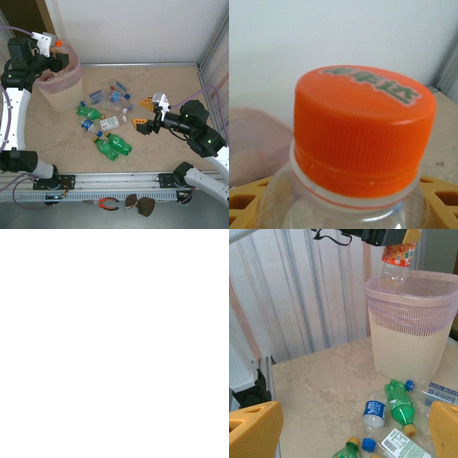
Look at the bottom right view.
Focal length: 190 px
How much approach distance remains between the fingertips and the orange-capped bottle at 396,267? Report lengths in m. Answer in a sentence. Measured along the approach axis, the fingertips are short of the orange-capped bottle at 396,267 by 0.355 m.
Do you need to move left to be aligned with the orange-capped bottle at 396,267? No.
